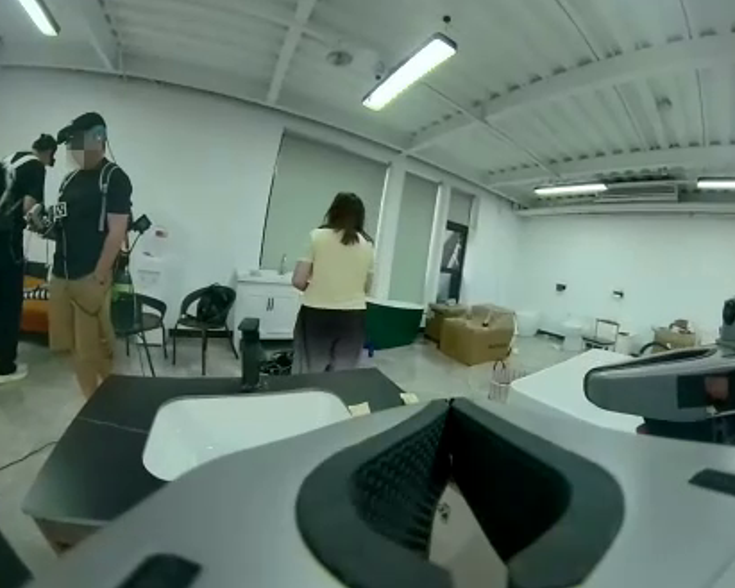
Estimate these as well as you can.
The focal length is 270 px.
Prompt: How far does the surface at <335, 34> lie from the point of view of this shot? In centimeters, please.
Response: Approximately 170 centimeters

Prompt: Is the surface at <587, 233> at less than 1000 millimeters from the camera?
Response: No

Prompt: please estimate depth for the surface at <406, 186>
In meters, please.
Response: Approximately 3.92 meters

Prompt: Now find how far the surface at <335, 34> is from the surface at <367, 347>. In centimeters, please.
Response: Approximately 313 centimeters

